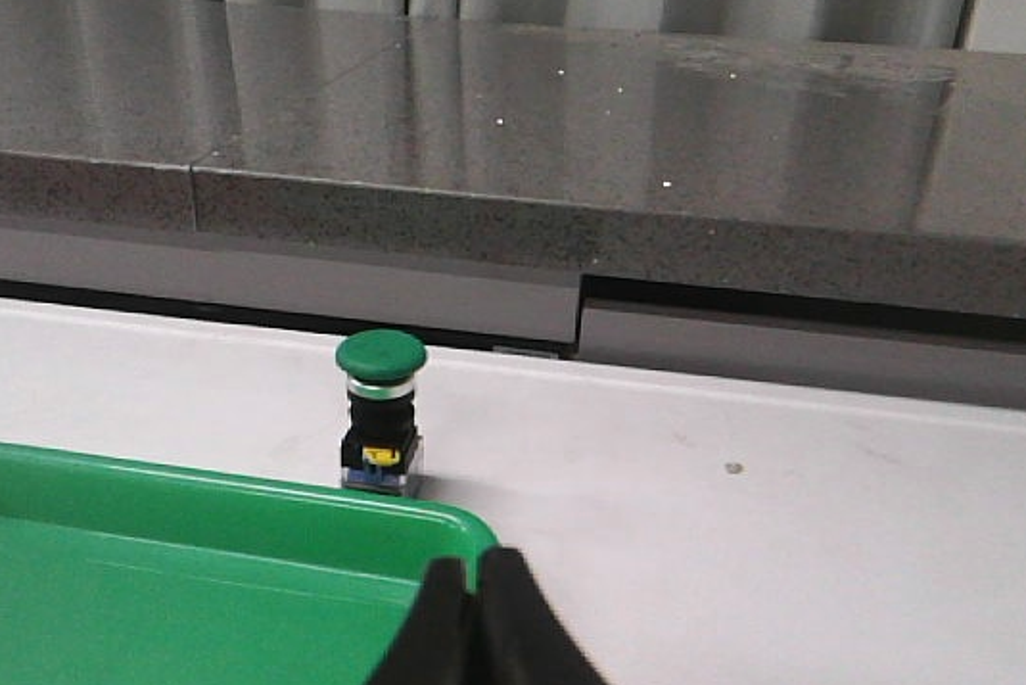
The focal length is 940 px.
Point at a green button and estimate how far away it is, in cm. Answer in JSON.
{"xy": [380, 411], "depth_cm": 39.3}
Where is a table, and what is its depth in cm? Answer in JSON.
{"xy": [817, 565], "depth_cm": 40.1}
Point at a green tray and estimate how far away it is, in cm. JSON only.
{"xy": [110, 641], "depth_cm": 34.6}
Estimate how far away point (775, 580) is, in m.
0.391
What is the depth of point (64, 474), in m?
0.401
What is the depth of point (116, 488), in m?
0.398
